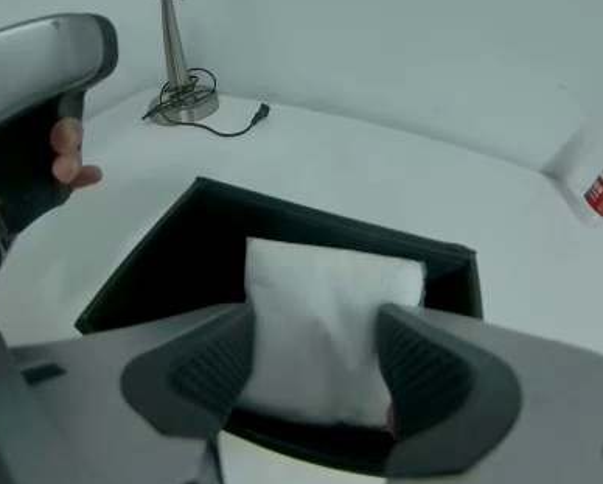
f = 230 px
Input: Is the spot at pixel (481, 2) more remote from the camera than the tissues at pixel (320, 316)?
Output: Yes
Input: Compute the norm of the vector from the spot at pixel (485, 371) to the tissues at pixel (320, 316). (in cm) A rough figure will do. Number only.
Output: 8
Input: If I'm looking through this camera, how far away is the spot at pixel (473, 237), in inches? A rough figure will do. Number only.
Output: 10
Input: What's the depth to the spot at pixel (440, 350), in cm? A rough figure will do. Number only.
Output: 7
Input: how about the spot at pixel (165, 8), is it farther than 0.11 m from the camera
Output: Yes
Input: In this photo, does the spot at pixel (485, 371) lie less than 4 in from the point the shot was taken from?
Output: Yes
